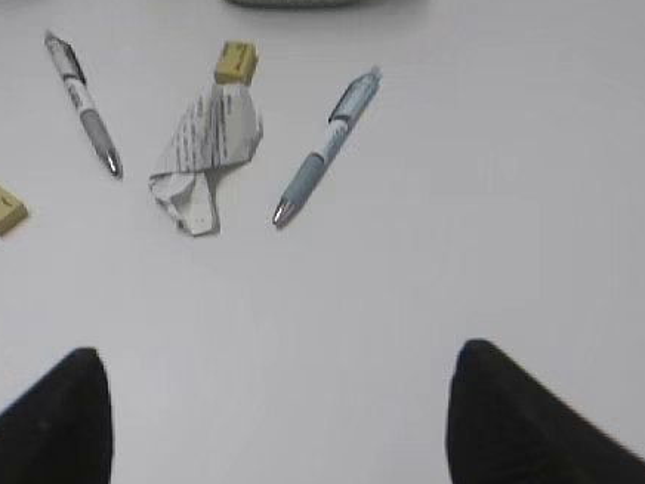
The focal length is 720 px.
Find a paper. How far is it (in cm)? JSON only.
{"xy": [218, 135], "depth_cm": 42.2}
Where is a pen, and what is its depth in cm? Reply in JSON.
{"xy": [363, 91], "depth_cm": 46.4}
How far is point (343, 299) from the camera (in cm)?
38.1
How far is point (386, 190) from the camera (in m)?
0.424
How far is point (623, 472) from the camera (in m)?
0.081
